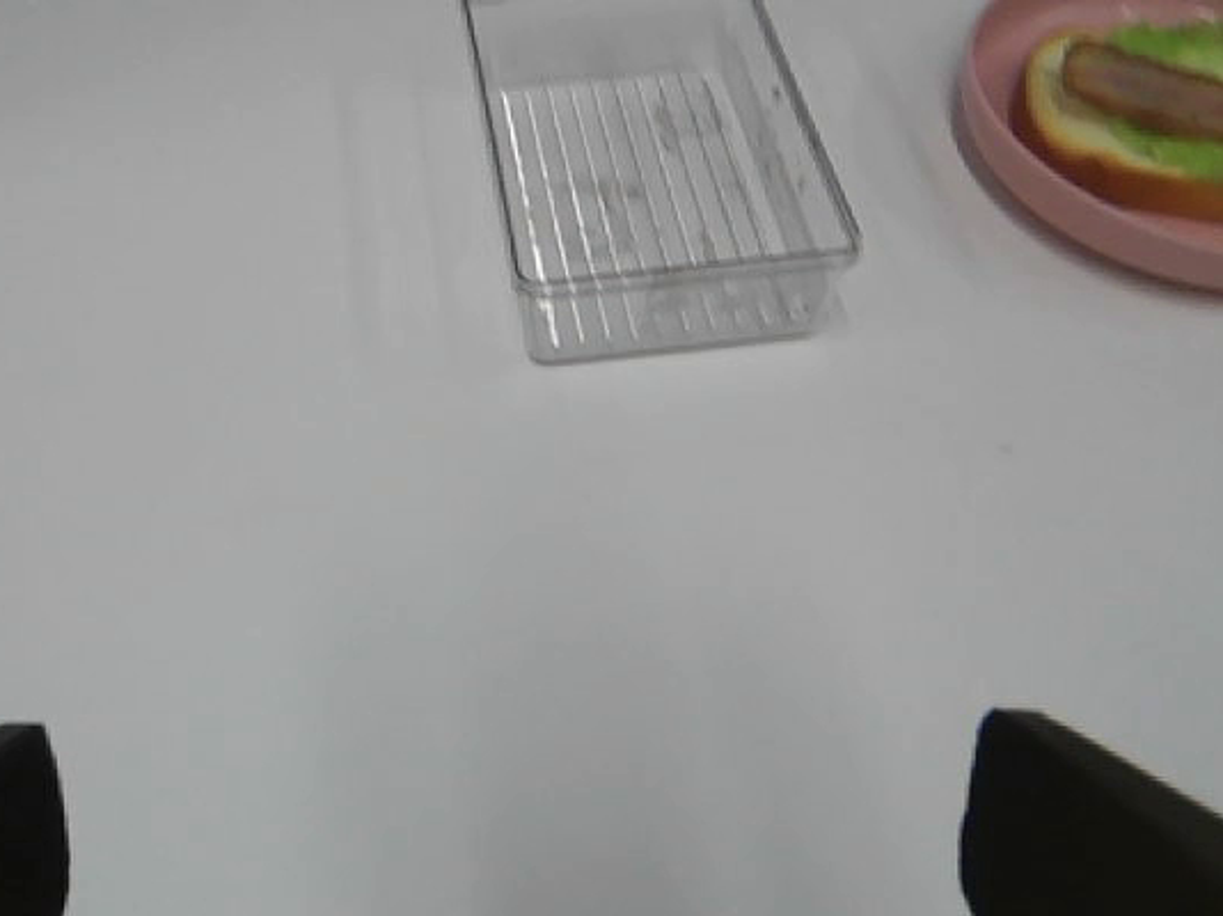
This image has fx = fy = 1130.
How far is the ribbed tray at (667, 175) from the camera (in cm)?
49.1
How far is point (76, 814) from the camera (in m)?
0.35
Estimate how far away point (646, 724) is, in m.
0.37
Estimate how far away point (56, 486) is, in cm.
42.5
